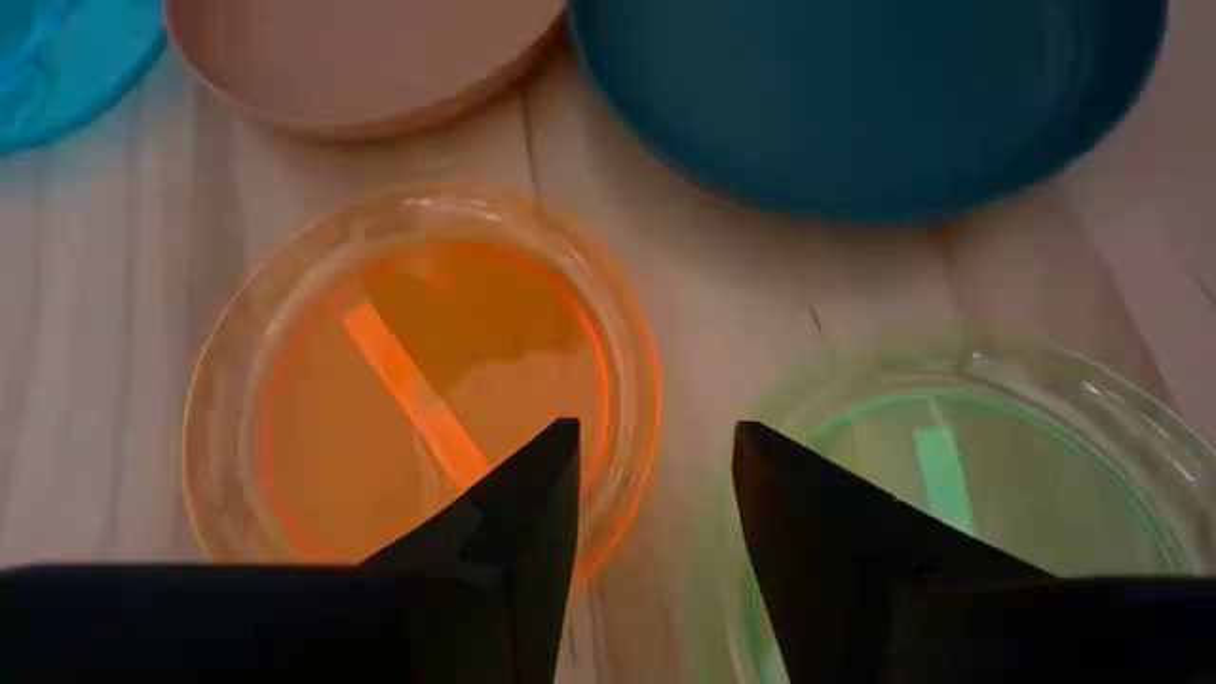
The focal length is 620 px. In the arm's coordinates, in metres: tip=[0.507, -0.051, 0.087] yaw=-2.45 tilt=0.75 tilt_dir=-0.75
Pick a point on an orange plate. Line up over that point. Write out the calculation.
Orange plate: pixel (428, 388)
Spot straight below the gripper: (680, 517)
Error right in the image: about -0.081 m
Error up in the image: about 0.042 m
Image right, in the arm's axes = (cos(yaw), sin(yaw)) = (cos(-2.45), sin(-2.45)) = (-0.770, -0.638)
Image up, in the arm's axes = (-sin(yaw), cos(yaw)) = (0.638, -0.770)
Move = error right * image right + error up * image up = -0.081 * (-0.770, -0.638) + 0.042 * (0.638, -0.770) = (0.089, 0.019) m
Goal = tip + move = (0.507, -0.051) + (0.089, 0.019) = (0.596, -0.032) m
Distance to move = sqrt(0.089^2 + 0.019^2) = 0.091 m
Already lined up (within 0.02 m)? 0.091 >= 0.02, so no
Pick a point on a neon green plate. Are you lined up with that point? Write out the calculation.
Neon green plate: pixel (950, 474)
Spot straight below the gripper: (680, 517)
Error right in the image: about 0.082 m
Error up in the image: about 0.011 m
Image right, in the arm's axes = (cos(yaw), sin(yaw)) = (cos(-2.45), sin(-2.45)) = (-0.770, -0.638)
Image up, in the arm's axes = (-sin(yaw), cos(yaw)) = (0.638, -0.770)
Move = error right * image right + error up * image up = 0.082 * (-0.770, -0.638) + 0.011 * (0.638, -0.770) = (-0.056, -0.061) m
Goal = tip + move = (0.507, -0.051) + (-0.056, -0.061) = (0.451, -0.112) m
Distance to move = sqrt((-0.056)^2 + (-0.061)^2) = 0.083 m
Lined up (within 0.02 m)? 0.083 >= 0.02, so no
